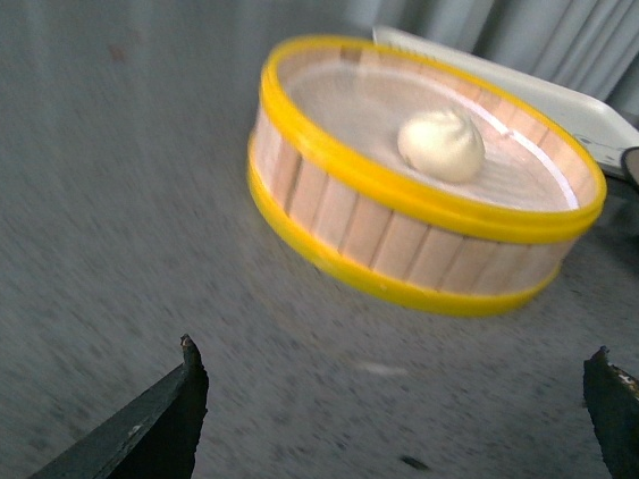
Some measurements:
sideways and up-down end effector shift to the cream-white bun	right: 47 millimetres / up: 4 millimetres
range to the round yellow-rimmed wooden-slat steamer basket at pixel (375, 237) from gripper tips	120 millimetres
TCP approach distance the cream-white bun	201 millimetres
